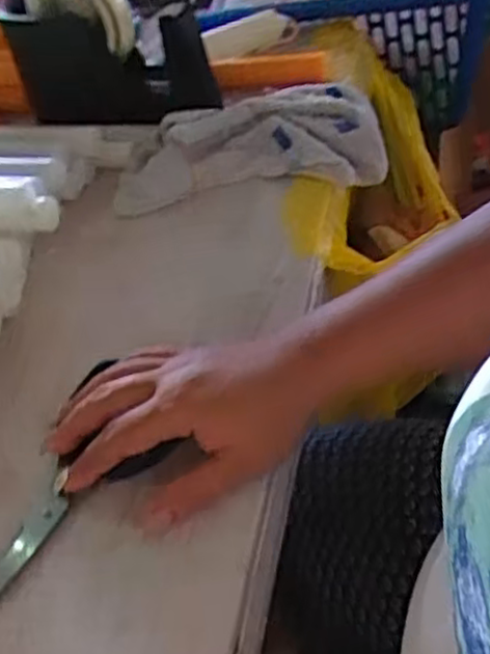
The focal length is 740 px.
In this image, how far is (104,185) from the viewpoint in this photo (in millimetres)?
608

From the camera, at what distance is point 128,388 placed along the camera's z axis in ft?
1.290

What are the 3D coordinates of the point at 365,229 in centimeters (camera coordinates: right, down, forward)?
(12.8, -10.2, 77.8)

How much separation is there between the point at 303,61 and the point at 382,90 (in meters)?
0.094

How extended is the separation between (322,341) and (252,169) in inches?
9.02

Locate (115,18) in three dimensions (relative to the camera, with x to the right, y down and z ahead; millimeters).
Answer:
(-105, -253, 632)

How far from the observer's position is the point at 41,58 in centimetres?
68.0

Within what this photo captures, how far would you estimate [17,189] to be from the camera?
0.507 meters

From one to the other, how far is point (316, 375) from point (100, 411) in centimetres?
11.6

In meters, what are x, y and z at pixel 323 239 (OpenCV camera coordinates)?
(0.058, -0.064, 0.546)

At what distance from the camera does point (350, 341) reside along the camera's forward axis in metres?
0.400

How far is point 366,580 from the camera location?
52.7 centimetres

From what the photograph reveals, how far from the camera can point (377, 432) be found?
0.584 metres

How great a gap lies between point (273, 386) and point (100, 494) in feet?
0.363

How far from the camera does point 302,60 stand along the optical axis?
67.7 centimetres

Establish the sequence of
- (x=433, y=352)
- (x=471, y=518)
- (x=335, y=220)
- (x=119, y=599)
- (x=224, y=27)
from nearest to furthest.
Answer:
(x=471, y=518)
(x=119, y=599)
(x=433, y=352)
(x=335, y=220)
(x=224, y=27)

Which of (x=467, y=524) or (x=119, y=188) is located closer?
(x=467, y=524)

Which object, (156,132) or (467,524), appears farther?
(156,132)

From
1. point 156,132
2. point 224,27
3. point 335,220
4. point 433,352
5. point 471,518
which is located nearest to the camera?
point 471,518

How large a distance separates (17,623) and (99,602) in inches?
1.58

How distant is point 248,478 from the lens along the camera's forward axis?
0.381m

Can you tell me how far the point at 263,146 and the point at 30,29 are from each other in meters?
0.224

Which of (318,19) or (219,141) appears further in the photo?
(318,19)
